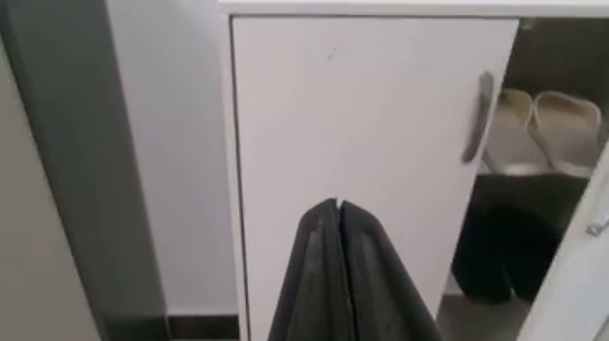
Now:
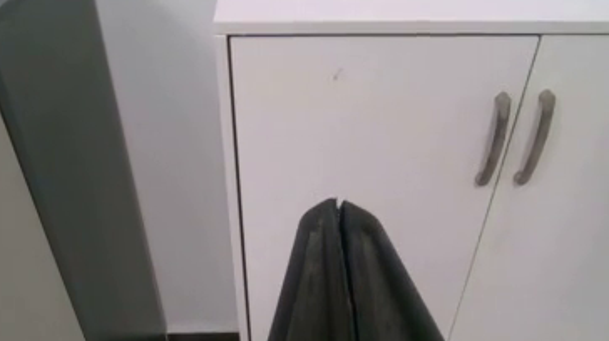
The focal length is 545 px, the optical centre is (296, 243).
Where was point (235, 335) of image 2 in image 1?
[233, 317]
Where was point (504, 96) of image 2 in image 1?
[487, 75]
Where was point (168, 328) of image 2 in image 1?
[168, 310]
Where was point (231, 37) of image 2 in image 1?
[234, 17]
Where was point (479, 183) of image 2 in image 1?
[464, 160]
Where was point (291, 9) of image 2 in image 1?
out of view
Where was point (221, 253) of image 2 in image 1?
[220, 236]
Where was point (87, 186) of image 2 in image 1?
[94, 164]
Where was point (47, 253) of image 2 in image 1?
[57, 224]
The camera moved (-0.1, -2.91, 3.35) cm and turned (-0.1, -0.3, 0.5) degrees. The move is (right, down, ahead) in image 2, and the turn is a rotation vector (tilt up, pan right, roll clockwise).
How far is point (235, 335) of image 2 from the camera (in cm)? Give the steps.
In image 1: (233, 317)
Lens distortion: small
Corrected for the turn = (233, 317) rotated by (0.1, 0.3, -0.5) degrees = (237, 317)
Parallax in y = 317 - 335 = -18 px
Pixels from centre = 317 - 243 = 74 px
Depth = (focal length × move down - pixels from centre × move ahead) / parallax = (545 × (-2.91) - 74 × 3.35) / (-18) = (-1585.95 - 247.9) / (-18) = -1833.85 / (-18) = 101.9 cm
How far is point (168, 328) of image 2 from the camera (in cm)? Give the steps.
In image 1: (168, 310)
Lens distortion: small
Corrected for the turn = (168, 310) rotated by (0.1, 0.3, -0.5) degrees = (172, 310)
Parallax in y = 310 - 328 = -18 px
Pixels from centre = 310 - 243 = 67 px
Depth = (focal length × move down - pixels from centre × move ahead) / parallax = (545 × (-2.91) - 67 × 3.35) / (-18) = (-1585.95 - 224.45) / (-18) = -1810.4 / (-18) = 100.6 cm
